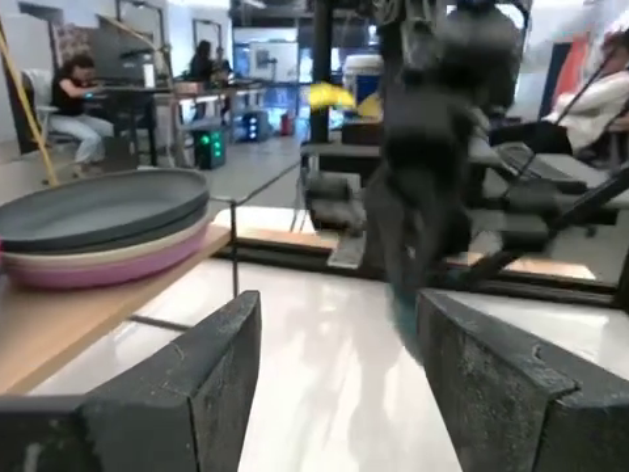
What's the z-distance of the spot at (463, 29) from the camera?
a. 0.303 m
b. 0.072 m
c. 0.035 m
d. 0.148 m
a
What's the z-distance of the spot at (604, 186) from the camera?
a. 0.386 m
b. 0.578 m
b
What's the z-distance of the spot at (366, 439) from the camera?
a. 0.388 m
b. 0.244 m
a
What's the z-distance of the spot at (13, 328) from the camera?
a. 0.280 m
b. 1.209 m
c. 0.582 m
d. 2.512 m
a
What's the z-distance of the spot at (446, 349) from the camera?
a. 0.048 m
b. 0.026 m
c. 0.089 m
c
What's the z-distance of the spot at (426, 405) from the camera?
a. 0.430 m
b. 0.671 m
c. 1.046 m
a
